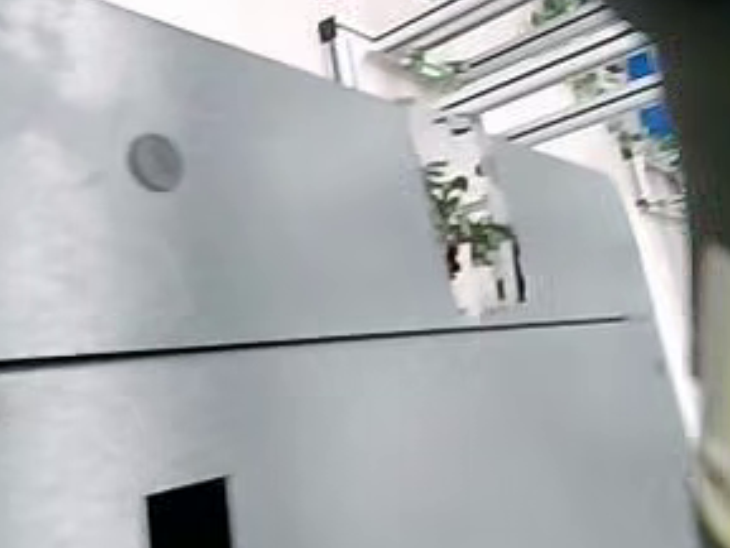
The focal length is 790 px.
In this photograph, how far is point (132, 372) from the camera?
0.943 ft

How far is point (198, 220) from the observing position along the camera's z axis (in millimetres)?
328

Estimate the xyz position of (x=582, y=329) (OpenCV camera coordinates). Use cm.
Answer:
(16.6, 4.2, 59.8)

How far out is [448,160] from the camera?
19.88 inches

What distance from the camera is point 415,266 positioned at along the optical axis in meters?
0.44

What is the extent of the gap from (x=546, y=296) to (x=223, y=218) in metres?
0.30

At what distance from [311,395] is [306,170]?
4.41 inches

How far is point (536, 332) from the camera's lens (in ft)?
1.77

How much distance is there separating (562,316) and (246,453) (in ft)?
1.07

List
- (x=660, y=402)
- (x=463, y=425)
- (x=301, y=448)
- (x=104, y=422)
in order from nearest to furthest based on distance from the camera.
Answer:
(x=104, y=422) → (x=301, y=448) → (x=463, y=425) → (x=660, y=402)

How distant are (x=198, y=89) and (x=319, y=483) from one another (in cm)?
17.8

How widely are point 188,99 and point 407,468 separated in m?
0.20

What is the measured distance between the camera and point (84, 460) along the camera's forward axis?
264mm

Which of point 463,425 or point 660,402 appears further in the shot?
point 660,402

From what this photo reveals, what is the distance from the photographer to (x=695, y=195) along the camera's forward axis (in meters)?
0.07

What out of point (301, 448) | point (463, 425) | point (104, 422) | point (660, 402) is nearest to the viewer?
point (104, 422)

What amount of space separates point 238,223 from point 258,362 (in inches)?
2.38

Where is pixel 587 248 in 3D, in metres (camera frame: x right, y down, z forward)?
(0.187, -0.022, 0.654)

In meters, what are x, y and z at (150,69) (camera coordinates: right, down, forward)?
(-0.089, -0.085, 0.331)

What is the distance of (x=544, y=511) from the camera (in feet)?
1.56

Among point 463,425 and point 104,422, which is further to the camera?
point 463,425

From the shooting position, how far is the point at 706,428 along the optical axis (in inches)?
3.12
